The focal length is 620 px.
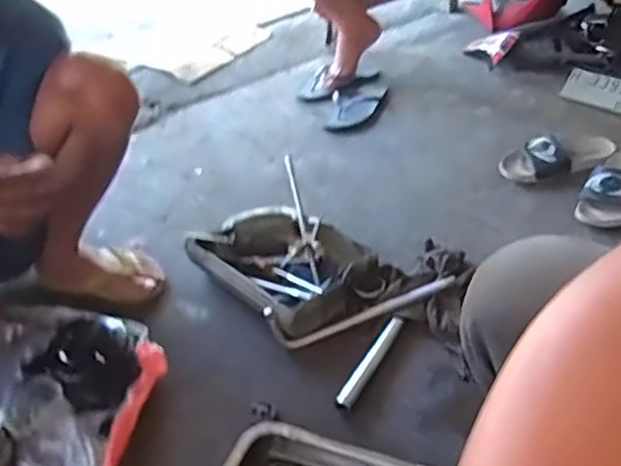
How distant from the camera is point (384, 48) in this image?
200.7cm

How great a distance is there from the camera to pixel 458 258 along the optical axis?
3.650ft

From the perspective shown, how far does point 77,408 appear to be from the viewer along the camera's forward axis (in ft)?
3.19

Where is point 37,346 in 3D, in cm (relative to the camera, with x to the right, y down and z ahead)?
(-45.3, 18.9, 110.9)

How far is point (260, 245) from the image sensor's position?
4.007 feet

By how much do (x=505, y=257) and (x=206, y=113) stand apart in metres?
1.48

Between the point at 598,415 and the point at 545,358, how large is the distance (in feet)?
0.09

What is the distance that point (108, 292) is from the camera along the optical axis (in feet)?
3.90

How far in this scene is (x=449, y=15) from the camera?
2371 mm

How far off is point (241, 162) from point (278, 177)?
0.15 meters

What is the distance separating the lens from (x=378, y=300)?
1.03 meters

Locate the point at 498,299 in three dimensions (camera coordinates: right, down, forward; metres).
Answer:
(0.137, 0.049, 0.445)

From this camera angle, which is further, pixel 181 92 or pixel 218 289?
pixel 181 92

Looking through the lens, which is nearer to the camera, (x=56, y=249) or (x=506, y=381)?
(x=506, y=381)

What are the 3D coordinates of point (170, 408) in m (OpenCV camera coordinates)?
(-0.211, 0.268, 0.989)

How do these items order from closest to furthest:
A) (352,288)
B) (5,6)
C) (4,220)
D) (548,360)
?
(548,360)
(4,220)
(5,6)
(352,288)

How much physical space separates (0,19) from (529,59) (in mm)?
1392

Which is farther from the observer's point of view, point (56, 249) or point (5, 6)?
point (56, 249)

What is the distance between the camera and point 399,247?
1258mm

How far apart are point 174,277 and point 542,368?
104.3 cm

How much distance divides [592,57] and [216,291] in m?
1.27

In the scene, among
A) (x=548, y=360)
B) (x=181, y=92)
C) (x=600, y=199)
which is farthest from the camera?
(x=181, y=92)

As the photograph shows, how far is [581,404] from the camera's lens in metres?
0.23
